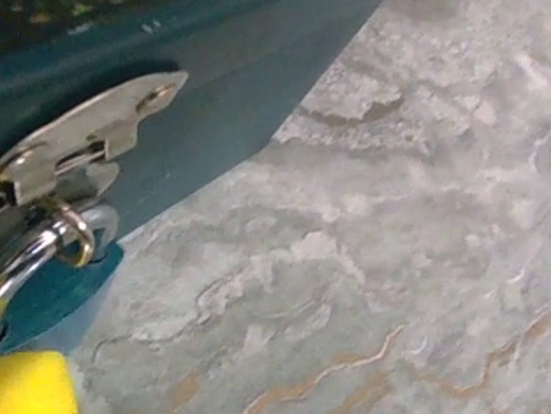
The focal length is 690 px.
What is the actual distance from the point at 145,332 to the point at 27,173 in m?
0.061

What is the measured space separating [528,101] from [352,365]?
13.5 cm

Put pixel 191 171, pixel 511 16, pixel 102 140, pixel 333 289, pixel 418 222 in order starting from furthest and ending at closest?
1. pixel 511 16
2. pixel 418 222
3. pixel 333 289
4. pixel 191 171
5. pixel 102 140

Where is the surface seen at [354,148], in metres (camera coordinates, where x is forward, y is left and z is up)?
(0.181, -0.021, 0.015)

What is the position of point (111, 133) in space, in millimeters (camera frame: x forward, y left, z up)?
(81, 18, 9)

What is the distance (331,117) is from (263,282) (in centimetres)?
5.6

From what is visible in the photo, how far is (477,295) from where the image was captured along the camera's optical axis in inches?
6.90

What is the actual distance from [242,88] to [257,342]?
5.4 cm

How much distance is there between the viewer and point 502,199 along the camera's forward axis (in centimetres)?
20.0

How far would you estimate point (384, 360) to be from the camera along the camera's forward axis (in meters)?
0.152

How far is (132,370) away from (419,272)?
0.075 m

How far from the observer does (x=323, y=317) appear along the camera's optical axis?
0.492 feet

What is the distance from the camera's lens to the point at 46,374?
0.314 ft

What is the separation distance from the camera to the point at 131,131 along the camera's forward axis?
3.35 inches

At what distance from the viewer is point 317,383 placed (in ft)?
0.465

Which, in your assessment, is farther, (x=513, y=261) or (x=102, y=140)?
(x=513, y=261)

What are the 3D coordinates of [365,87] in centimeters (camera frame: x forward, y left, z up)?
(19.6, -2.6, 3.5)

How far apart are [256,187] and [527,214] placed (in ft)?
0.300

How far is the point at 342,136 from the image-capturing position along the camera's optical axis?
0.181 metres

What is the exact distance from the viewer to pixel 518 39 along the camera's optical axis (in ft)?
0.842

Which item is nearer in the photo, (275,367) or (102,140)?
(102,140)

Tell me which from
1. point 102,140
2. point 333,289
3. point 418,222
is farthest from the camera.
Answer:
point 418,222
